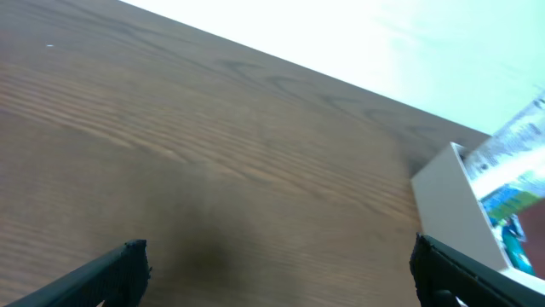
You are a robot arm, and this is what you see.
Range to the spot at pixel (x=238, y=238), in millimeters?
Somewhere near 283 millimeters.
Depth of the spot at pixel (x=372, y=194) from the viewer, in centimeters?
Close to 39.9 centimeters.
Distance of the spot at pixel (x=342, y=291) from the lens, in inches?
I'd estimate 11.2 inches.
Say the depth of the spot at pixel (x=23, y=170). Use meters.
Around 0.256 meters.
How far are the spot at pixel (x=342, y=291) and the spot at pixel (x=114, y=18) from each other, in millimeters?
About 555 millimeters.
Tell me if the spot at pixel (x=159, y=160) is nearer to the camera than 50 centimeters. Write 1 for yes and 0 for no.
1
